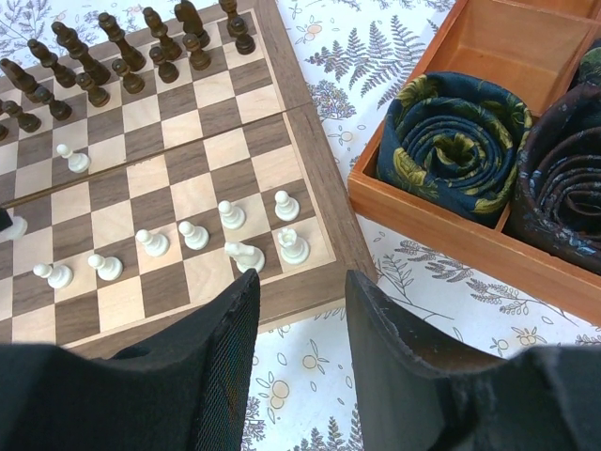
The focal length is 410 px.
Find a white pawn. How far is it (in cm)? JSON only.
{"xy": [59, 274], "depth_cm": 27.2}
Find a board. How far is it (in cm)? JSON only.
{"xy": [208, 140], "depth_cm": 30.0}
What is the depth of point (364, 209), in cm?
27.1
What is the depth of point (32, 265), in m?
0.283
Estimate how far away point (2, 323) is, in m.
0.269
